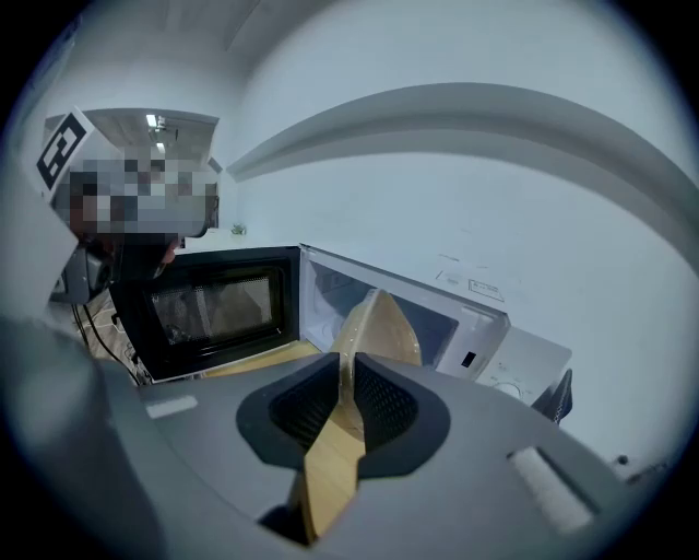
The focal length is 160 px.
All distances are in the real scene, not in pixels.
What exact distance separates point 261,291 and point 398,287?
258 mm

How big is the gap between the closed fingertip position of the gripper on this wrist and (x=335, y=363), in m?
0.009

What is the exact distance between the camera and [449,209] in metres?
0.468

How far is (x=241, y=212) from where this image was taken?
5.396 feet

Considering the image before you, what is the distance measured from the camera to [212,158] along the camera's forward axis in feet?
4.690

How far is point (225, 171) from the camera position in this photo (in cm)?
158.3

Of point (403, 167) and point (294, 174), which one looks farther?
point (294, 174)

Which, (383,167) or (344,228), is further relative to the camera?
(344,228)

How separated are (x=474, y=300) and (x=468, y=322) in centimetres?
2.7

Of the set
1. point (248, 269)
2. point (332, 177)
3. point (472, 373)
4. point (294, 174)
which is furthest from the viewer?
point (294, 174)

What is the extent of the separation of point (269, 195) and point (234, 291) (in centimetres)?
121.8

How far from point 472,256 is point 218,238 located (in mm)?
1698

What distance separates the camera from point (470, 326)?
0.163 metres

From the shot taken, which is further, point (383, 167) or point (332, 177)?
point (332, 177)

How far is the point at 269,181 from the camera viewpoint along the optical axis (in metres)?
1.160

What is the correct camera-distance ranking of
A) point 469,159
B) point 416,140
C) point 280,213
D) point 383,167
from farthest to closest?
point 280,213, point 383,167, point 416,140, point 469,159

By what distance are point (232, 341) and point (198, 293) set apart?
0.401ft

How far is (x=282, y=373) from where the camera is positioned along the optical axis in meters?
0.073

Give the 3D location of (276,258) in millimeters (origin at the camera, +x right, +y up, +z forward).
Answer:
(-134, 32, 291)

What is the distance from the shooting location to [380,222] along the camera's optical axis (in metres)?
0.632

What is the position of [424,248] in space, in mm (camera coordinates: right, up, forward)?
(262, 94, 543)

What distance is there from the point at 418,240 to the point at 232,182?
2.331 m

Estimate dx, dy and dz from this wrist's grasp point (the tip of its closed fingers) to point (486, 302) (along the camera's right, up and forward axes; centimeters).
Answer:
(16.4, 2.3, 4.9)

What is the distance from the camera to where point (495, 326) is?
0.142m

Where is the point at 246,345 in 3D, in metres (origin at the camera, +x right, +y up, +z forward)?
(-0.216, -0.145, 0.299)

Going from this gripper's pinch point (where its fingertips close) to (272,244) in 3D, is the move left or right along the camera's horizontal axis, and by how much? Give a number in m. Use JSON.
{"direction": "left", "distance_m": 0.138}

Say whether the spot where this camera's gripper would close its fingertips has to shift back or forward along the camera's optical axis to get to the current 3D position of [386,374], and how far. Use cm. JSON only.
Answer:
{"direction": "back", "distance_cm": 2.8}
